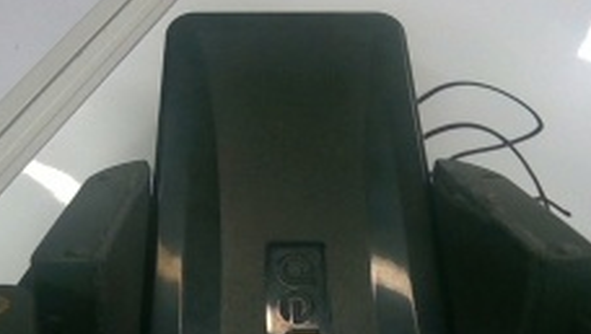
(1) distance camera the spot at (545, 102)
Answer in m. Leave out the unit.
Solution: 0.152
(2) Give me the depth of the spot at (242, 187). Answer in m. Leave out the unit.
Solution: 0.088
(3) Roughly how far is the spot at (545, 102) from the spot at (527, 156) in the actual scene in m? Leave out the unit.
Solution: 0.018
(4) how far is it the spot at (50, 148) to the spot at (63, 50)
Answer in m. Leave out the unit.
Solution: 0.034
(5) ok so the spot at (42, 159) and the spot at (237, 296), which one is further away from the camera in this shot
Solution: spot at (42, 159)
(6) how far away is the spot at (50, 148) from the camera in this shot
Answer in m. Leave out the unit.
Solution: 0.137
